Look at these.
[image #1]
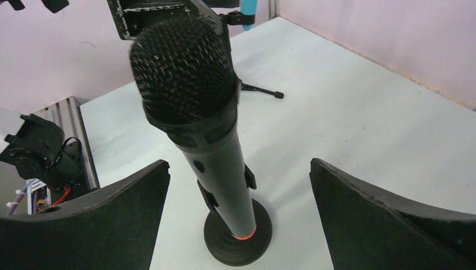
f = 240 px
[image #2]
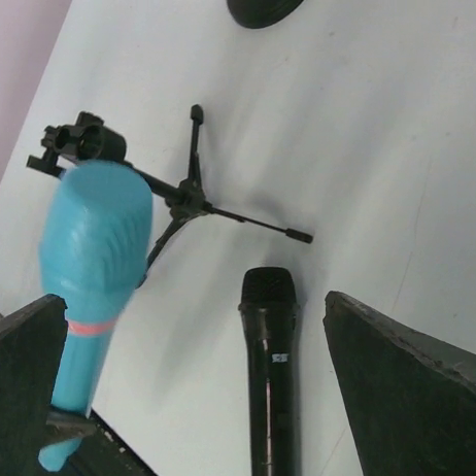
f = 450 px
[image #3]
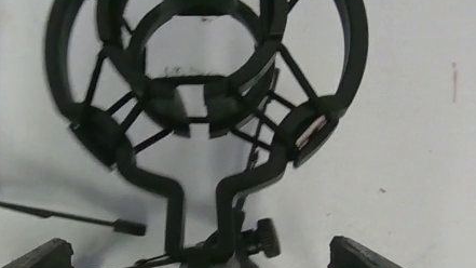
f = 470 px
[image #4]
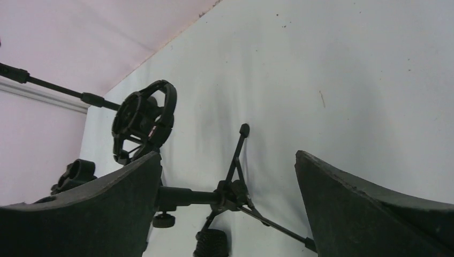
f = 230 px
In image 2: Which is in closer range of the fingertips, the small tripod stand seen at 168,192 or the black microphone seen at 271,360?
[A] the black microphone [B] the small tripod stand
[A] the black microphone
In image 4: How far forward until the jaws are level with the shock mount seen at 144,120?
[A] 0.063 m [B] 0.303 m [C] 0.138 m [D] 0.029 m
[A] 0.063 m
